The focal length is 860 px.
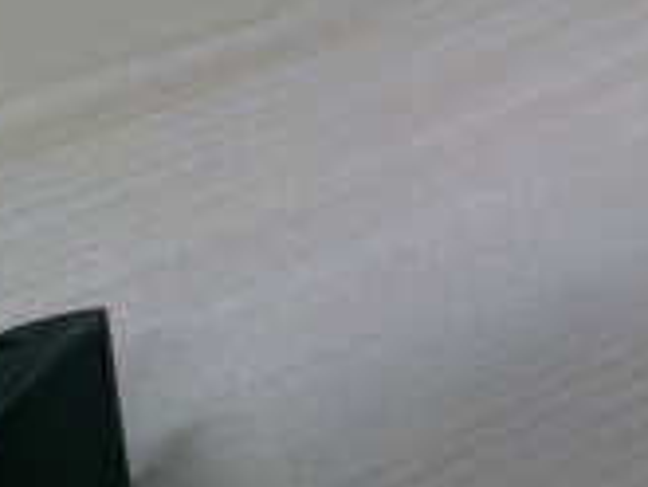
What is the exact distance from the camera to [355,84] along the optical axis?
0.461 ft

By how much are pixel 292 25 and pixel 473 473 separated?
8.0cm

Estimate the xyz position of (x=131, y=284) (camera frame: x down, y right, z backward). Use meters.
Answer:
(0.006, -0.027, -0.128)

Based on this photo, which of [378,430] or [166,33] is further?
[166,33]

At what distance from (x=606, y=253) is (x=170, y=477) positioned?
2.70 inches

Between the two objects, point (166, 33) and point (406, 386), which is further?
point (166, 33)

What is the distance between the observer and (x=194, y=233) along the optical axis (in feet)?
0.43

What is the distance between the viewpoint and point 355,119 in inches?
5.40

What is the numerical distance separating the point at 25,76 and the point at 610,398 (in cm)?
10.4

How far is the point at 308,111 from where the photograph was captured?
0.14 metres

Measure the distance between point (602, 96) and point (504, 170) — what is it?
2.2 cm

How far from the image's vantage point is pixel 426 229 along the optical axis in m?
0.13

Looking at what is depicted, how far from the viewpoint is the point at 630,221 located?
4.88 inches

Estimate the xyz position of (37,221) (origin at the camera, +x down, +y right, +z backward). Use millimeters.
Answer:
(-3, -41, -134)

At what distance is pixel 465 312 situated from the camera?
12.0 cm

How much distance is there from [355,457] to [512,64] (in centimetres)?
6.9

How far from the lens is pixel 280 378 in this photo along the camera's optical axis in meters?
0.12

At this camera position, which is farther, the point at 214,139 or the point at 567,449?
the point at 214,139

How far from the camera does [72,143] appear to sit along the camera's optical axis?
0.14 metres

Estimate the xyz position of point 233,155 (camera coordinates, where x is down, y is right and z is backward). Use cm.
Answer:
(-1.3, -1.3, -13.6)

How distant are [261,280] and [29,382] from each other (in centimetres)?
5.1
